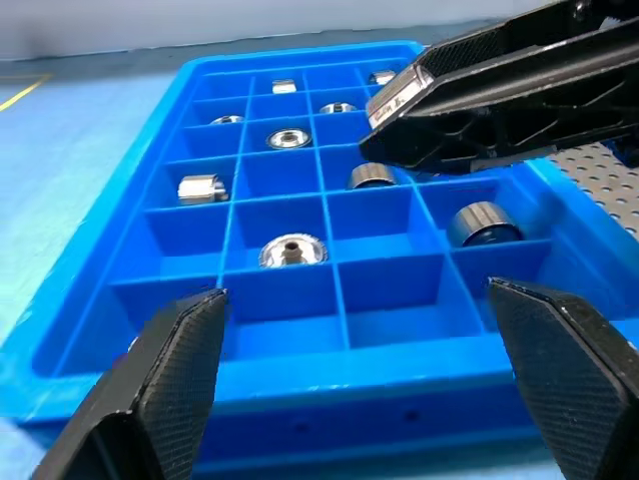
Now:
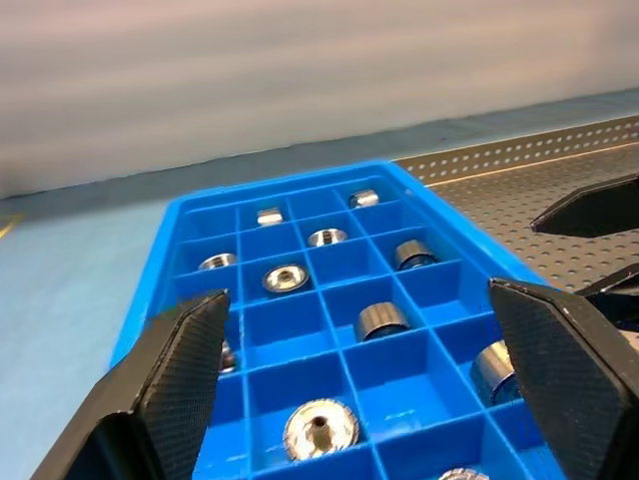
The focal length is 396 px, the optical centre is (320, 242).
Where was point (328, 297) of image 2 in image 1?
[323, 153]
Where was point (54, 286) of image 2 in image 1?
[75, 136]
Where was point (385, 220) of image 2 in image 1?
hidden
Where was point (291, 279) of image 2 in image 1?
[294, 140]
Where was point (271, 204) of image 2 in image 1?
[288, 76]
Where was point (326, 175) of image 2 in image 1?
[347, 51]
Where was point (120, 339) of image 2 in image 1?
[122, 161]
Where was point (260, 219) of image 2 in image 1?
[275, 88]
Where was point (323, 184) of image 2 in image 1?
[343, 60]
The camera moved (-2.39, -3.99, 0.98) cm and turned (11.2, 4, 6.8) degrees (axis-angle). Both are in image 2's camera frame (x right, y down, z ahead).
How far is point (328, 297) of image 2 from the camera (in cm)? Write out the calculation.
Match in image 1: (323, 153)
Lens distortion: small
Corrected for the turn = (323, 153) rotated by (-11.2, -4, -6.8) degrees = (290, 233)
Disparity in y = 233 - 297 = -64 px
Pixels from centre = 233 - 242 = -9 px
Depth = (focal length · move down - pixels from centre · move ahead) / disparity = (396 · (-3.99) - (-9) · 0.98) / (-64) = (-1580.04 - (-8.82)) / (-64) = -1571.22 / (-64) = 24.6 cm
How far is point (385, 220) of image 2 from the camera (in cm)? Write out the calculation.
Match in image 1: hidden, so can't triangulate
Depth by eye ≈ 35.6 cm
